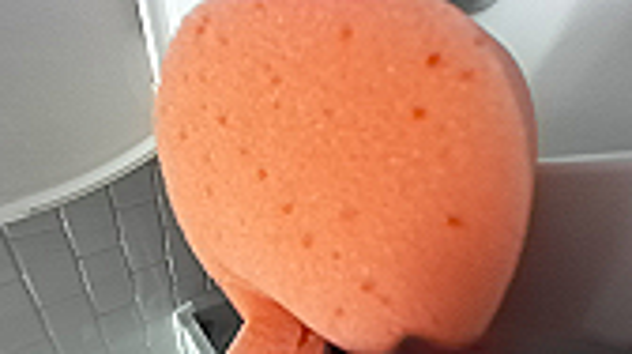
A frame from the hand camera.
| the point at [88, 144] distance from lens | 0.292 metres. |
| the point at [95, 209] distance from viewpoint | 0.586 metres. |
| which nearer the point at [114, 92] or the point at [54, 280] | The point at [114, 92]. |
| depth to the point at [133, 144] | 0.306 metres. |
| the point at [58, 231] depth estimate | 0.560 metres. |
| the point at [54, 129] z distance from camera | 0.279 metres. |
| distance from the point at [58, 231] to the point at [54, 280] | 0.101 metres. |
